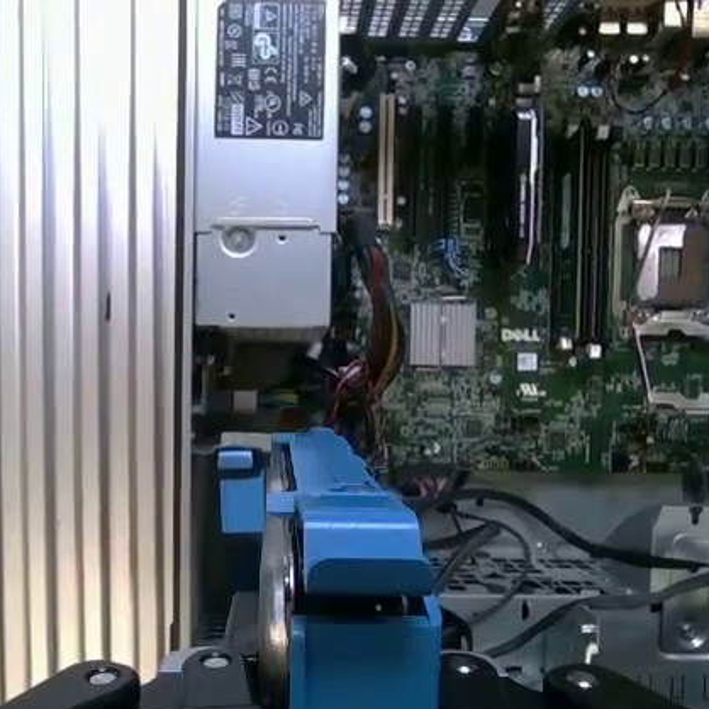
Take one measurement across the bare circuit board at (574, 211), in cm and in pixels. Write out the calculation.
Physical span ≈ 27.9 cm
Edges: (574, 50), (574, 470)
Apparent span = 470 - 50 = 420 px
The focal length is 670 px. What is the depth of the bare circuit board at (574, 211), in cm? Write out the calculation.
Distance = focal length × physical span / apparent span = 670 × 27.9 / 420 = 44.5 cm
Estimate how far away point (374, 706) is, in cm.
9.2
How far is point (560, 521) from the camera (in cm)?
46.6
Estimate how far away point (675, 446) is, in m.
0.449
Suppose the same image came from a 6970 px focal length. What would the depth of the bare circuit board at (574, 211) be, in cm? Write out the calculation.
Distance = focal length × physical span / apparent span = 6970 × 27.9 / 420 = 463.0 cm
